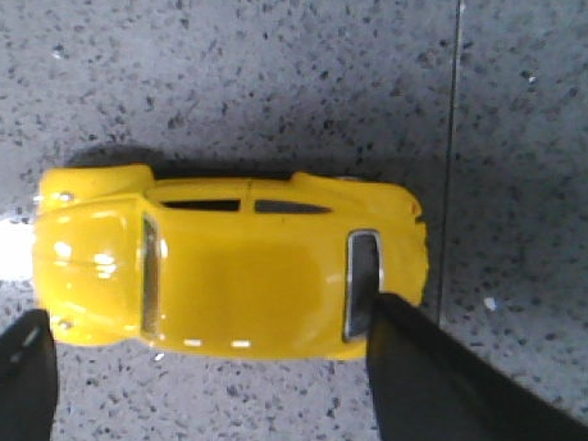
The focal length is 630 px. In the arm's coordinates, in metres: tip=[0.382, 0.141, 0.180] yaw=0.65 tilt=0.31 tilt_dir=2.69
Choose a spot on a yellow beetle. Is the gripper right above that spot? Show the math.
Yellow beetle: pixel (205, 266)
Going straight down, the gripper lands at: (241, 298)
Error right in the picture: about -0.008 m
Error up in the picture: about 0.007 m
Picture right, in the arm's axes = (cos(yaw), sin(yaw)) = (cos(0.65), sin(0.65)) = (0.796, 0.605)
Picture up, in the arm's axes = (-sin(yaw), cos(yaw)) = (-0.605, 0.796)
Move = error right * picture right + error up * picture up = -0.008 * (0.796, 0.605) + 0.007 * (-0.605, 0.796) = (-0.011, 0.001) m
New position = tip + move = (0.382, 0.141) + (-0.011, 0.001) = (0.371, 0.142) m
Distance to move = sqrt((-0.011)^2 + 0.001^2) = 0.011 m
Lined up (within 0.02 m)? 0.011 < 0.02, so yes
